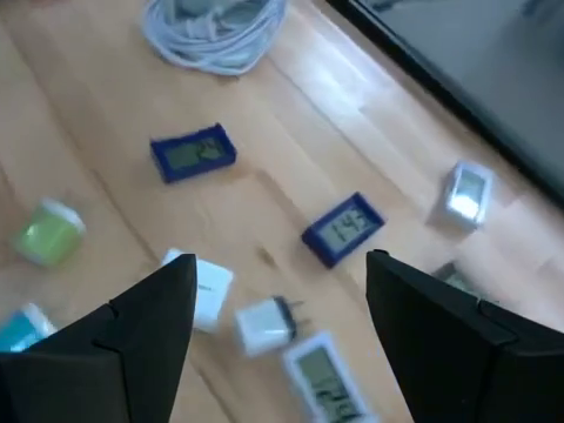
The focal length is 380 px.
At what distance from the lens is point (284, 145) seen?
345 millimetres

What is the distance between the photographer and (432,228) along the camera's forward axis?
338 millimetres

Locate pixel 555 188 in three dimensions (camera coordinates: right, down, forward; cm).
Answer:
(26.3, -2.2, 38.8)

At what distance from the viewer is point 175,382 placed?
8.6 cm

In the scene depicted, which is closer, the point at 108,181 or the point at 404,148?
the point at 108,181

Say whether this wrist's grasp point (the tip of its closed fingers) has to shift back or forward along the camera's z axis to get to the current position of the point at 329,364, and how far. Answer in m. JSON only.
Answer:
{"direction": "forward", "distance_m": 0.136}

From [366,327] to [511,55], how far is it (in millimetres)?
2342

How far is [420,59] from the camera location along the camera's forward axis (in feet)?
1.433

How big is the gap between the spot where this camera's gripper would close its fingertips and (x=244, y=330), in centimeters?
13.2

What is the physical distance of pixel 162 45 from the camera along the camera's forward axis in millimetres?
351

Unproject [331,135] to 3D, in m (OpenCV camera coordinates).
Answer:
(0.046, -0.071, 0.364)

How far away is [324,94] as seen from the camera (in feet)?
1.283

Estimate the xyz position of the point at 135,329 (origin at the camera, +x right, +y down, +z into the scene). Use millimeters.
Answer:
(-25, 20, 63)

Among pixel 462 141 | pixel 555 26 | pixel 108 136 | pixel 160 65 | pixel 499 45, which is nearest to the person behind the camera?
pixel 108 136

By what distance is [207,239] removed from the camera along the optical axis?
28.3 cm

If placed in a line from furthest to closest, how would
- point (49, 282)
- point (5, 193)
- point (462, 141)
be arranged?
point (462, 141)
point (5, 193)
point (49, 282)

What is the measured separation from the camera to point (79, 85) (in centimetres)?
32.5

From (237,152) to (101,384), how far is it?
0.288 m

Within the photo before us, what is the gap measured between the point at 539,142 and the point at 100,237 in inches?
77.81

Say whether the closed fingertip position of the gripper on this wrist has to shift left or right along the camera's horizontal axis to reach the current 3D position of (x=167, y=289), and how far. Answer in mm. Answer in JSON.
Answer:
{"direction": "left", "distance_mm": 27}

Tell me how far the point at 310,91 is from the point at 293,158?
90 millimetres

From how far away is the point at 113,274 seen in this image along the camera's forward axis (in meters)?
0.253

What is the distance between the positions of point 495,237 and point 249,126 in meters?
0.238

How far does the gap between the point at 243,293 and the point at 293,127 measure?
6.54 inches

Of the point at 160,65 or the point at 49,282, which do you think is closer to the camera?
the point at 49,282

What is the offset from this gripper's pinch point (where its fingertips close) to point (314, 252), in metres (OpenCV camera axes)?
(0.022, 0.013, 0.188)

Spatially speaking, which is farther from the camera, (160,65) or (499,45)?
(499,45)
